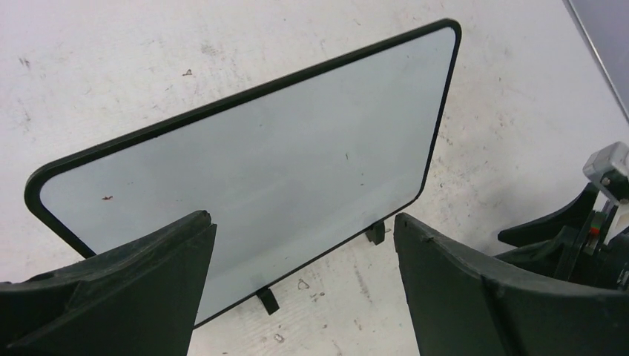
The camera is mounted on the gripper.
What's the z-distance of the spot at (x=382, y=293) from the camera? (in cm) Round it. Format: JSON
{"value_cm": 38}
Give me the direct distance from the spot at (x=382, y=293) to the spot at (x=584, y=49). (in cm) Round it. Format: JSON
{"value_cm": 57}
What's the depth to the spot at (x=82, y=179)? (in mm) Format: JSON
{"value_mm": 162}
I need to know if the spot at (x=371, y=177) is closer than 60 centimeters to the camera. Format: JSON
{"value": true}
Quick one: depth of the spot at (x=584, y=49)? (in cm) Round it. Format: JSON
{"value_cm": 56}
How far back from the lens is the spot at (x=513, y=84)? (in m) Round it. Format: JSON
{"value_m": 0.50}
